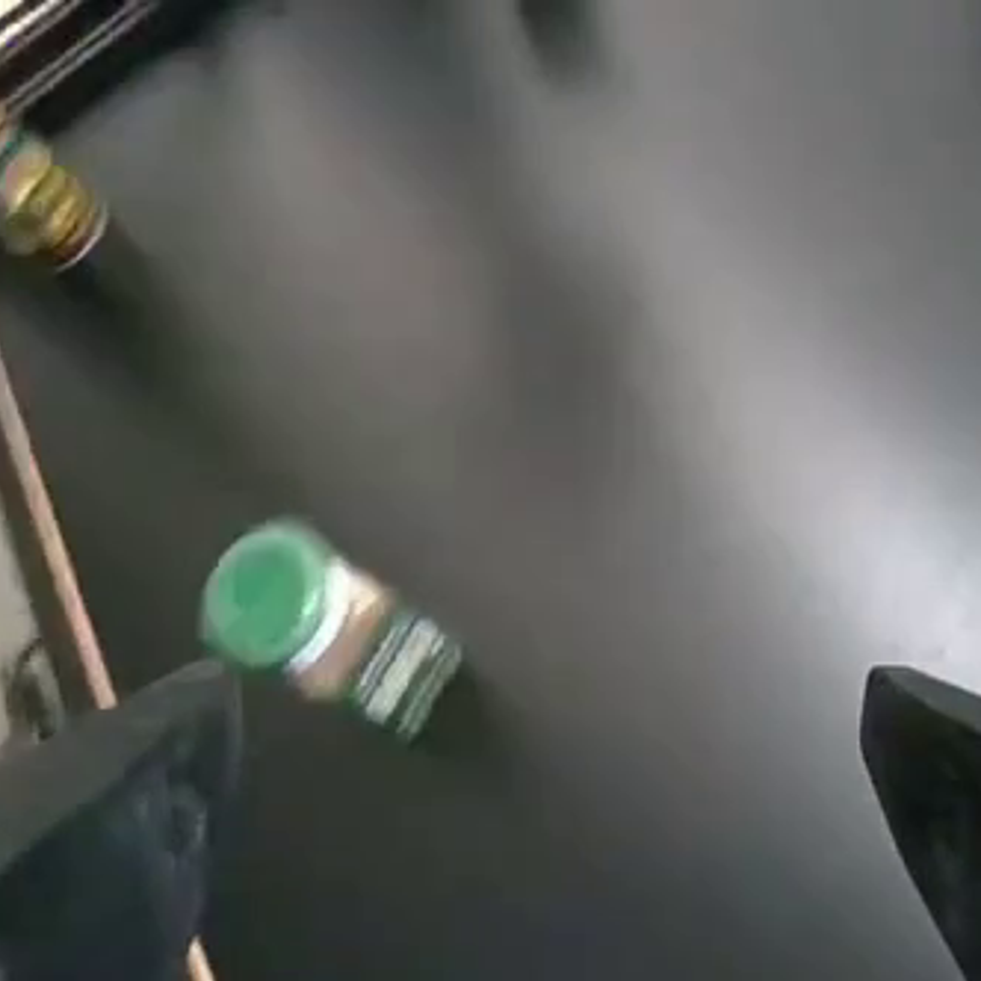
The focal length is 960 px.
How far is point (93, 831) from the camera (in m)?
0.075
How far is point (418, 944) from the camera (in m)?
0.348
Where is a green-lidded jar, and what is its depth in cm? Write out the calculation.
Pixel: (299, 619)
Edge pixels: (295, 683), (365, 577)
Apparent span = √((365 - 295)² + (683 - 577)²) = 127 px
Real span ≈ 4.0 cm
Depth = focal length · real span / apparent span = 960 · 4.0 / 127 = 30.2 cm
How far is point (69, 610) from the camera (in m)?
0.461
